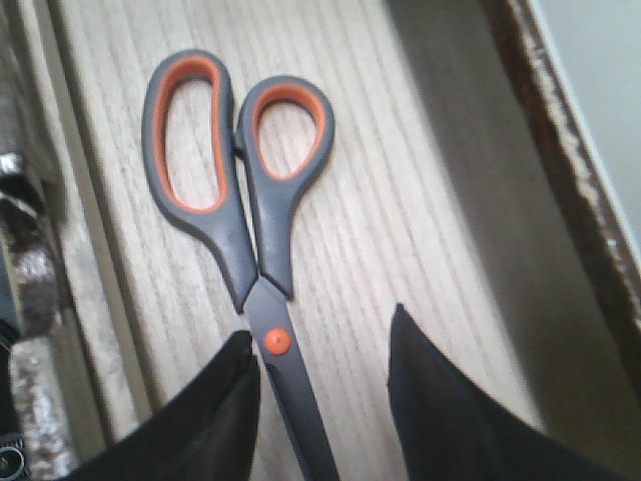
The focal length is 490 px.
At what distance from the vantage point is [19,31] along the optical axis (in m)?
0.143

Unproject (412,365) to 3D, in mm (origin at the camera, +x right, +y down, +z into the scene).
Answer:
(18, 26, 94)

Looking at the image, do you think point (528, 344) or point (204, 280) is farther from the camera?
point (528, 344)

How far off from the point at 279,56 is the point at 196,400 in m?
0.179

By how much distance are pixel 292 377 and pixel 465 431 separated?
118mm

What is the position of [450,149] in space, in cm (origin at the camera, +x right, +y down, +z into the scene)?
(6.3, -3.8, 23.5)

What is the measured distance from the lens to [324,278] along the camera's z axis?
203 millimetres

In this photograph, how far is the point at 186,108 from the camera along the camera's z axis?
0.675 ft

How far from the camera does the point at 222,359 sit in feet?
0.317

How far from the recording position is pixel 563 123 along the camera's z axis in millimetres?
140

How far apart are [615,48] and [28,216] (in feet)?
0.520

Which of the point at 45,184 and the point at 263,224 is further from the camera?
the point at 263,224

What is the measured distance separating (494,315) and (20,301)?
178 mm

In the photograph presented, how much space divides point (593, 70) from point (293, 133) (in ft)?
0.381

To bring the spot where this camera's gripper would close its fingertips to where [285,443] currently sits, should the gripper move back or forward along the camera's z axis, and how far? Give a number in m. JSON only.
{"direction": "forward", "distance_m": 0.064}

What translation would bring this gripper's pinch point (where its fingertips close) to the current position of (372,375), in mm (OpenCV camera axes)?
(19, 26, 80)

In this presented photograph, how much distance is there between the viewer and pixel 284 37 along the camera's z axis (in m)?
0.229

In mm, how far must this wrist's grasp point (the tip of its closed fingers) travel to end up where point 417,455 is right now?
29

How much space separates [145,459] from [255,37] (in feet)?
0.650

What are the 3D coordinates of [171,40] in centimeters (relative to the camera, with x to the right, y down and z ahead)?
(-6.3, -8.1, 21.4)

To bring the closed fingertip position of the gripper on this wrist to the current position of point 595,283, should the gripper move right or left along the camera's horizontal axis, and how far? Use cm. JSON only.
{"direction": "right", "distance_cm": 7.5}

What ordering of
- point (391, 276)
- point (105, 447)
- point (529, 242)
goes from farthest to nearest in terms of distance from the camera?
point (529, 242), point (391, 276), point (105, 447)

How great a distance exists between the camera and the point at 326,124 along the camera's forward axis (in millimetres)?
211

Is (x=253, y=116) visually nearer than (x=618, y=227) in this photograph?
No

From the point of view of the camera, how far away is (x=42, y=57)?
146mm

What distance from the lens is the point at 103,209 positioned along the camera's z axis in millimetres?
186

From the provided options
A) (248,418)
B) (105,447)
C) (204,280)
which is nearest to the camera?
(248,418)
